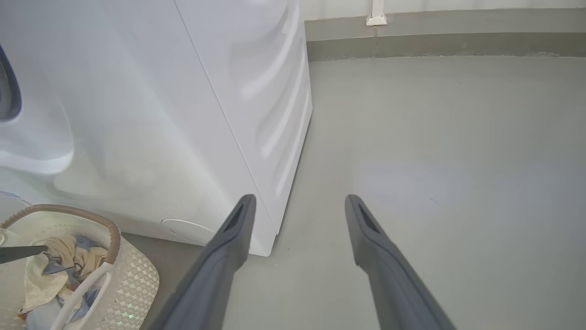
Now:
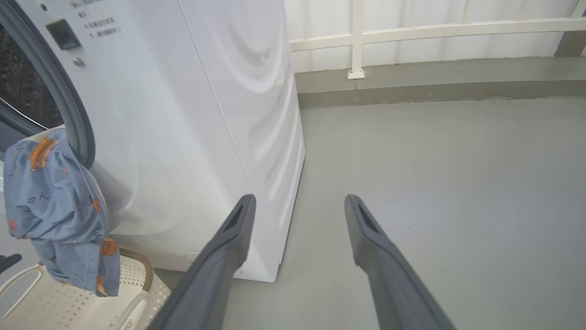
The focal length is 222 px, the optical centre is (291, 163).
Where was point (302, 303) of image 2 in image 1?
[301, 282]
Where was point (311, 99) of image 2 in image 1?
[322, 49]
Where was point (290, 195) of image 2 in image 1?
[292, 156]
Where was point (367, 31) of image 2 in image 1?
out of view
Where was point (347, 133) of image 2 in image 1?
[362, 89]
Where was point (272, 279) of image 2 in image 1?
[267, 253]
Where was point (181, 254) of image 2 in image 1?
[156, 220]
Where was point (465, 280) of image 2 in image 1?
[501, 265]
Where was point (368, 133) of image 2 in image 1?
[387, 90]
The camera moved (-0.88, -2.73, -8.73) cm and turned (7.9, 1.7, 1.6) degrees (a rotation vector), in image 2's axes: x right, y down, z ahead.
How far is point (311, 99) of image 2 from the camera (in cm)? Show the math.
In image 1: (322, 49)
Lens distortion: small
With the camera's turn undone = (322, 49) rotated by (-7.9, -1.7, -1.6) degrees = (311, 85)
Disparity in y = 85 - 99 = -14 px
Pixels from centre = 85 - 163 = -78 px
Depth = (focal length × move down - pixels from centre × move ahead) / disparity = (222 × (-2.73) - (-78) × (-8.73)) / (-14) = (-606.06 - 680.94) / (-14) = -1287 / (-14) = 91.9 cm
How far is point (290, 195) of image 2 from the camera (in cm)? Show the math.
In image 1: (292, 156)
Lens distortion: small
With the camera's turn undone = (292, 156) rotated by (-7.9, -1.7, -1.6) degrees = (286, 187)
Disparity in y = 187 - 195 = -8 px, too small to triangulate
Estimated depth ≈ 52.9 cm
